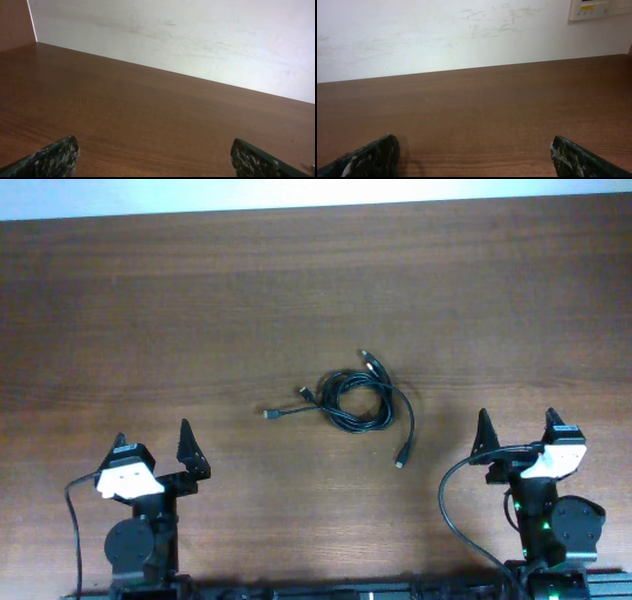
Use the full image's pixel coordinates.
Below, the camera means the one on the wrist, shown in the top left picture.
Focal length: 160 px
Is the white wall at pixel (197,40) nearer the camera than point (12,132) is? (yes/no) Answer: No
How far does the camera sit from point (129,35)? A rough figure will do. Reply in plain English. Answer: It's roughly 582mm from the lens.
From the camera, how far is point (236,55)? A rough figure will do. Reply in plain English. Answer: It's roughly 565mm from the lens.
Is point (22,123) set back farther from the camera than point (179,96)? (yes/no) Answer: No
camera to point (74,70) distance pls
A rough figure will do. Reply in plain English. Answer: 495mm.
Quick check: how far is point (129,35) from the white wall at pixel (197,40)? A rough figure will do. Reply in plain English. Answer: 244mm or so.
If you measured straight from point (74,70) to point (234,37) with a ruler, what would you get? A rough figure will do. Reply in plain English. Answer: About 536mm.
